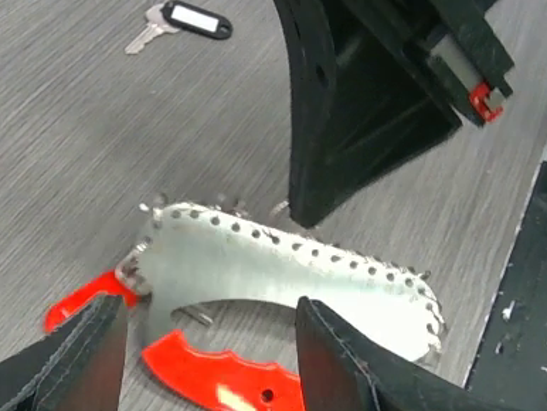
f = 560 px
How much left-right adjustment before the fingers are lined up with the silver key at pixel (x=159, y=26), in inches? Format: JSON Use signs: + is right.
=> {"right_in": -1.4}
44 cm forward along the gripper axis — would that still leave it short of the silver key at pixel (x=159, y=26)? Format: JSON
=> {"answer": false}
